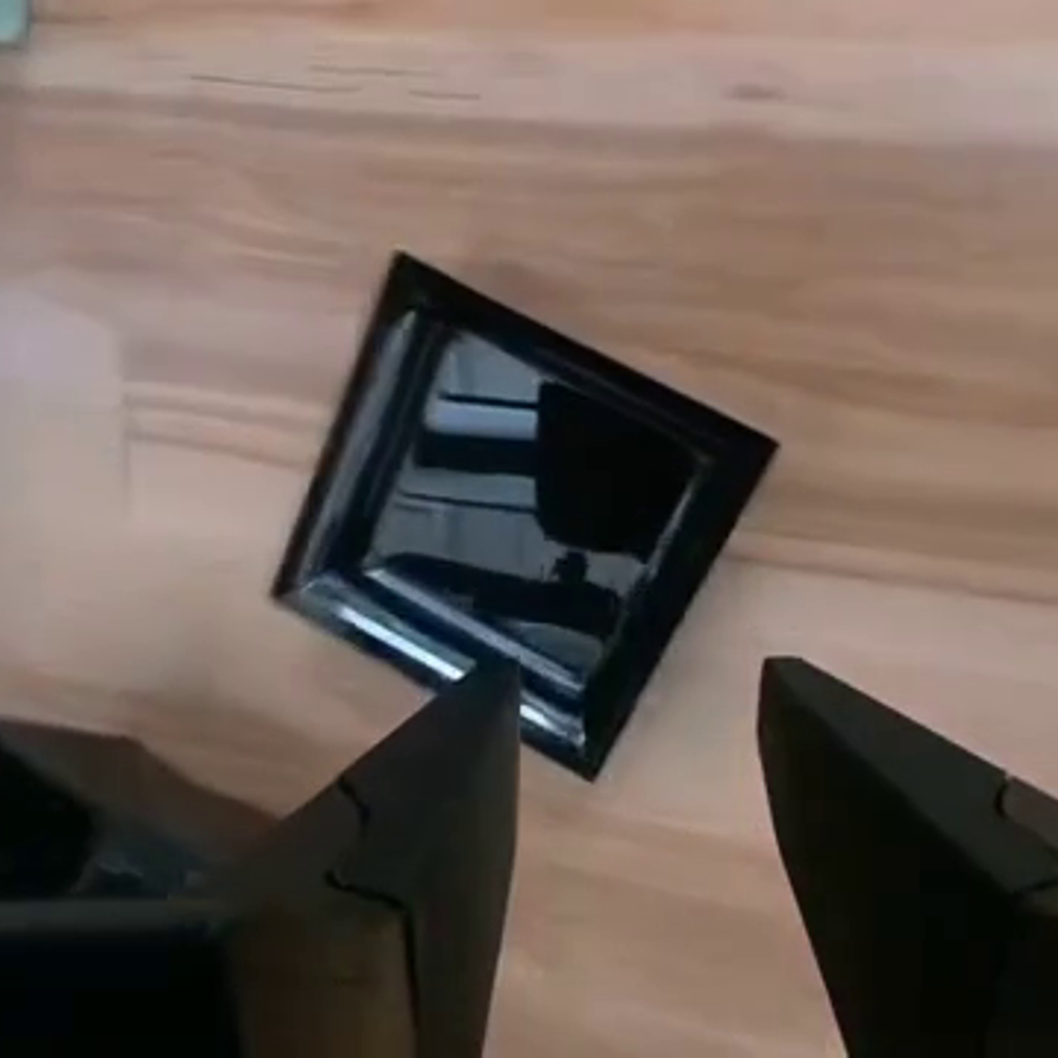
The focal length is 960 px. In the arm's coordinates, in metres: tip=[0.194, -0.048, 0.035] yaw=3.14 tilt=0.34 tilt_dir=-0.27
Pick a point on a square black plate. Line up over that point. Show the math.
Square black plate: pixel (521, 501)
Going straight down, the gripper lands at: (719, 579)
Gap right in the picture ≈ -0.033 m
Gap up in the picture ≈ 0.010 m
Picture right, in the arm's axes = (cos(yaw), sin(yaw)) = (cos(3.14), sin(3.14)) = (-1.000, 0.002)
Picture up, in the arm's axes = (-sin(yaw), cos(yaw)) = (-0.002, -1.000)
Move = gap right × picture right + gap up × picture up = -0.033 × (-1.000, 0.002) + 0.010 × (-0.002, -1.000) = (0.033, -0.010) m
Goal = tip + move = (0.194, -0.048) + (0.033, -0.010) = (0.227, -0.058) m
Length of the move = √(0.033² + (-0.010)²) = 0.034 m
Lined up before moving (within 0.02 m)? 0.034 ≥ 0.02, so no
